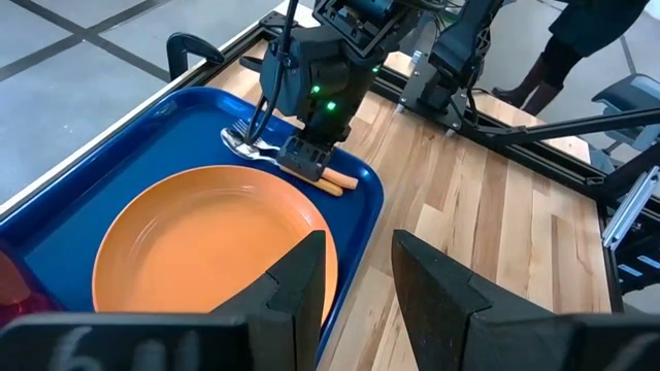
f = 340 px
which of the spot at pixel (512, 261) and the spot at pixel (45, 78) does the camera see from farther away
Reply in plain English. I think the spot at pixel (45, 78).
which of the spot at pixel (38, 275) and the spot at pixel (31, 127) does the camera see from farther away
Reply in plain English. I think the spot at pixel (31, 127).
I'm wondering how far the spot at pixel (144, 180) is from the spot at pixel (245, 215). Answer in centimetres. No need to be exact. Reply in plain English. It's about 14 cm.
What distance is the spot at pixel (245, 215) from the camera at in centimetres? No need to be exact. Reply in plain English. It's roughly 43 cm from the lens.
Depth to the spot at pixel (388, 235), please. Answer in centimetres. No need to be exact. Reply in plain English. Estimated at 48 cm.
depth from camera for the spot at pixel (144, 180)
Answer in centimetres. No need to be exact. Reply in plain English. Roughly 43 cm from the viewpoint.
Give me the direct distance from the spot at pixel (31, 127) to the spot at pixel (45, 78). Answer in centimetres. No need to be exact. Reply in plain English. approx 32 cm
